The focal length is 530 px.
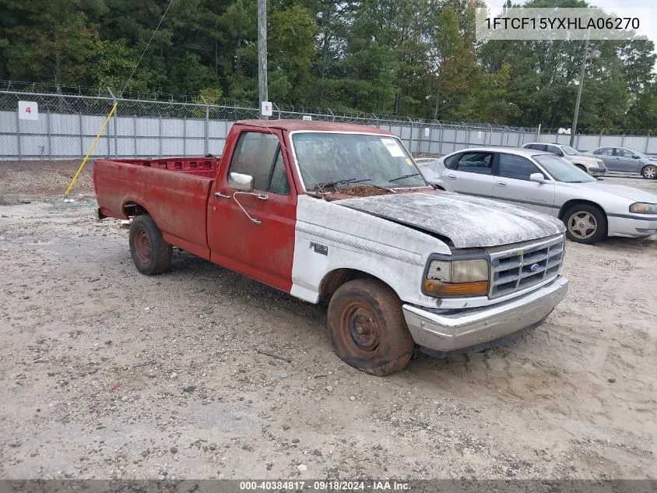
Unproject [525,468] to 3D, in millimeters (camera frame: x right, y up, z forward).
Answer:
(1168, -1313, 3130)

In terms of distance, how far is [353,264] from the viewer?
13.1ft

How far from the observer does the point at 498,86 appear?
58798mm

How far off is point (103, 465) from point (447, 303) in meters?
2.32

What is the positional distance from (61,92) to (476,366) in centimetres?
2807

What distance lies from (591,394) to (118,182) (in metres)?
5.63

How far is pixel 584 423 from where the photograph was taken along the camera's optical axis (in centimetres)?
361

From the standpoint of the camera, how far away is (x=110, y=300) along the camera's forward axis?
563 centimetres

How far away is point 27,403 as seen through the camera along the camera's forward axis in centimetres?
362

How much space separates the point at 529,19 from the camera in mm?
47705

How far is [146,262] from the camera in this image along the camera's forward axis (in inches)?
255

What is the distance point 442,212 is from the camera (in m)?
4.04

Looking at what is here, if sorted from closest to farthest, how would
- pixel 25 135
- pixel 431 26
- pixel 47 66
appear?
pixel 25 135 < pixel 47 66 < pixel 431 26

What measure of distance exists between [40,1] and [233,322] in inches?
1043

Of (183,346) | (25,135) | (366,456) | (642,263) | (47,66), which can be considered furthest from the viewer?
(47,66)

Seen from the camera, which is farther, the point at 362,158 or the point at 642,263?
the point at 642,263

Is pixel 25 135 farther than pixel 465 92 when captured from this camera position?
No

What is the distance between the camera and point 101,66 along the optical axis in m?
30.0

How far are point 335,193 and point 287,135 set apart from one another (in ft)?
2.36

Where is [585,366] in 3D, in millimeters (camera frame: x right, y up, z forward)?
(2175, -1014, 4471)

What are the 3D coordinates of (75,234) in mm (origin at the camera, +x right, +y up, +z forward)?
(-4211, 207, 8824)

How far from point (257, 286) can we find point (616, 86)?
216 feet

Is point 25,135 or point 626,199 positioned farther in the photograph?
point 25,135
